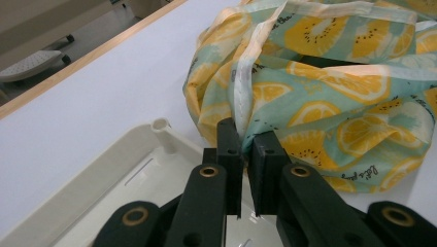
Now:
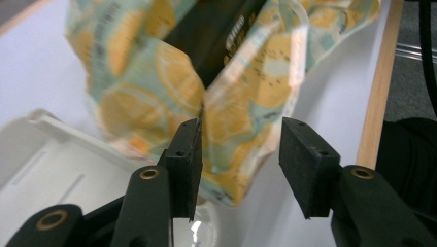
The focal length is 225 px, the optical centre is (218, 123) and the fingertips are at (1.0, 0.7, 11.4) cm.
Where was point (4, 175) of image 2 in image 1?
[118, 173]
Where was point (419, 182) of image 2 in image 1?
out of view
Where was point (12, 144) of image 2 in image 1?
[131, 147]
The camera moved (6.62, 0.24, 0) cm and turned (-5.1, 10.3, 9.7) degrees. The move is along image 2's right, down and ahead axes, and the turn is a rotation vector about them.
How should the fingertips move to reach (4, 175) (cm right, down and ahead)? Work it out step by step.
Same point in image 1: (118, 173)
Lens distortion: small
With the camera's turn undone = (118, 173) rotated by (5.1, -10.3, -9.7) degrees = (77, 177)
Parallax in x = 77 - 4 = 73 px
Pixels from centre = 77 - 218 = -141 px
Depth = (focal length · move right - pixels from centre · move ahead) / parallax = (225 · 6.62 - (-141) · 0) / 73 = (1489.5 - 0) / 73 = 1489.5 / 73 = 20.4 cm
Right of the camera ≈ -19.6 cm
Down from the camera ≈ 4.8 cm
Offset = (right, down, depth) - fingertips = (-19.6, 4.8, 20.4) - (1.0, 0.7, 11.4) = (-20.6, 4.1, 9.0) cm
Would the fingertips close on that exact spot? no
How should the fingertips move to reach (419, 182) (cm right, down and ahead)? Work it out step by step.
Same point in image 1: out of view, so can't triangulate
Estimated depth ≈ 22.1 cm
Right of the camera ≈ 20.0 cm
Down from the camera ≈ 5.9 cm
Offset = (right, down, depth) - fingertips = (20.0, 5.9, 22.1) - (1.0, 0.7, 11.4) = (19.0, 5.2, 10.7) cm
Would the fingertips close on that exact spot? no
